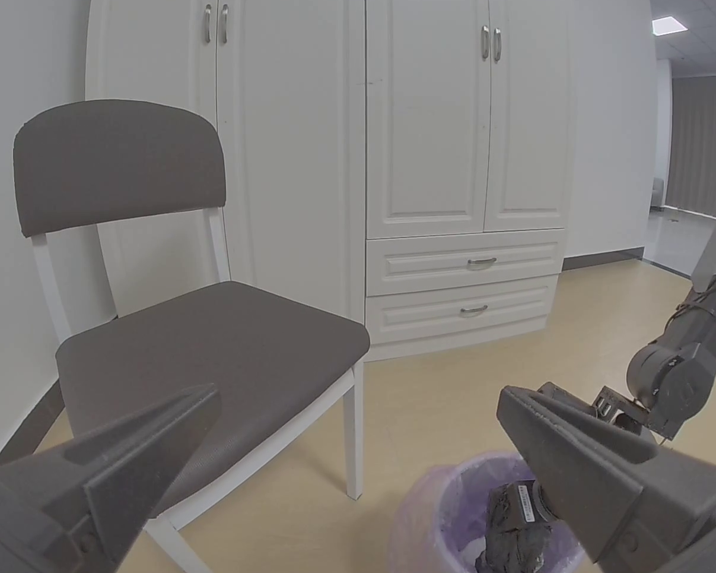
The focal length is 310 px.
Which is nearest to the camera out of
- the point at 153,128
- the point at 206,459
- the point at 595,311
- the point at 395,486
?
the point at 206,459

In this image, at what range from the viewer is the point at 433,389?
3.109 ft

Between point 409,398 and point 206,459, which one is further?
point 409,398

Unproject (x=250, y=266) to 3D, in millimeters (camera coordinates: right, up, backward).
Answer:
(-311, 54, -857)

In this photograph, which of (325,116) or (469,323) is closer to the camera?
(325,116)

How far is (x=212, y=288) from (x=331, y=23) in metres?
0.727

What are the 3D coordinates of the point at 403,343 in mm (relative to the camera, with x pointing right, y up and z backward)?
(159, -201, -1076)

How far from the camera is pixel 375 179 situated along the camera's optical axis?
2.708 feet

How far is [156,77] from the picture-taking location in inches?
23.32

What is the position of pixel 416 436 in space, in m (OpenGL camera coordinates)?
(0.153, -0.401, -0.782)

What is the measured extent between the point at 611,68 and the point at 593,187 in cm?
78.3

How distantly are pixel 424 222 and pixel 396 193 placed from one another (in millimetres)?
129

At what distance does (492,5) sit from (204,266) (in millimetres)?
1190

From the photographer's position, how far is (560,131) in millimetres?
870

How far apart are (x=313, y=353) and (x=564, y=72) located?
1.194m

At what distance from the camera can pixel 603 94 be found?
4.350 ft

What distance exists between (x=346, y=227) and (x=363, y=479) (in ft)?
2.142

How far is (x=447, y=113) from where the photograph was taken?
78.6 cm

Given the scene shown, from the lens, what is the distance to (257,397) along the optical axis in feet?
1.058

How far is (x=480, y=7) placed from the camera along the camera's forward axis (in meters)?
0.659

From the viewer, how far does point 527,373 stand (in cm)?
97.7

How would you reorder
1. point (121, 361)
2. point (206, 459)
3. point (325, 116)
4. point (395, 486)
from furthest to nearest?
1. point (325, 116)
2. point (395, 486)
3. point (121, 361)
4. point (206, 459)
